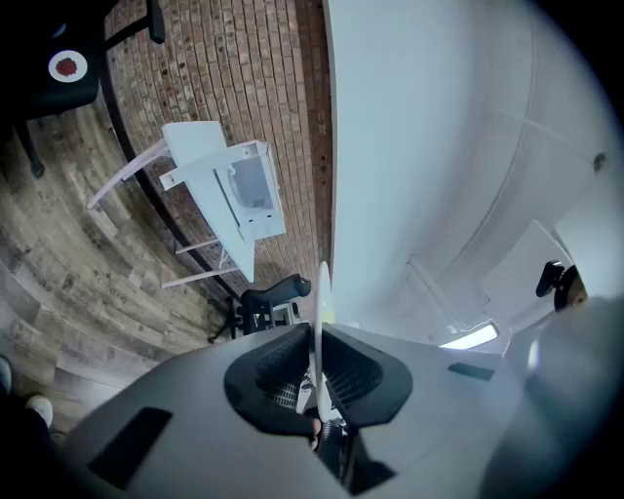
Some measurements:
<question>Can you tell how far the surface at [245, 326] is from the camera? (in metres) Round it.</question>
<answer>1.27 metres from the camera.</answer>
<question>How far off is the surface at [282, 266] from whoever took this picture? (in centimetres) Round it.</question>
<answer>The camera is 169 centimetres from the surface at [282, 266].</answer>
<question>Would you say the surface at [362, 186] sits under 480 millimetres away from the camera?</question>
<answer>nope</answer>
